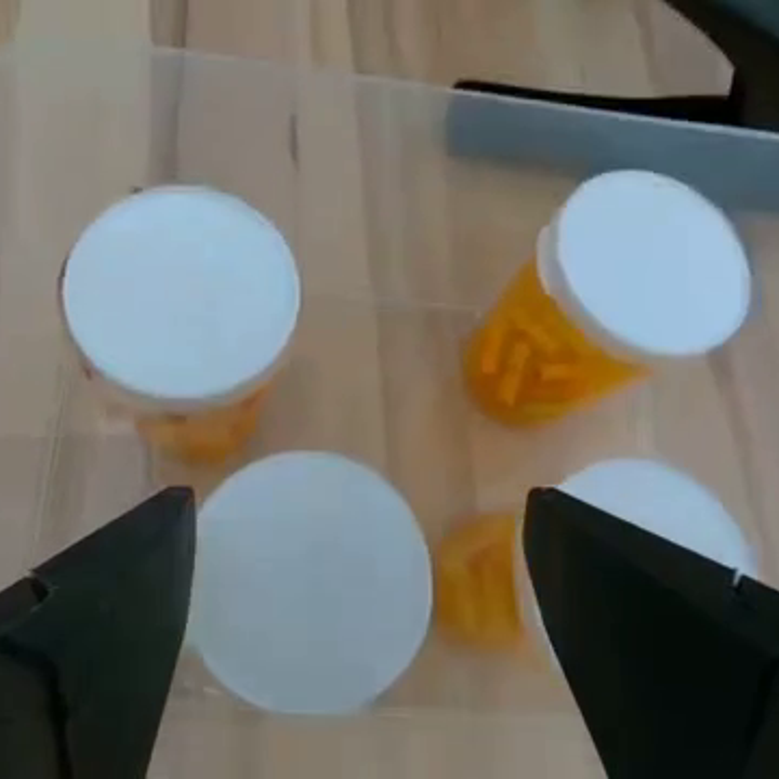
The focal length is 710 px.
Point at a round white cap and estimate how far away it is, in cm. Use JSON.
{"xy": [641, 249], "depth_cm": 15.3}
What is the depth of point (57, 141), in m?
0.224
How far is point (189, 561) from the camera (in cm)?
10.1
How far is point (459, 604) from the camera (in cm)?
18.3
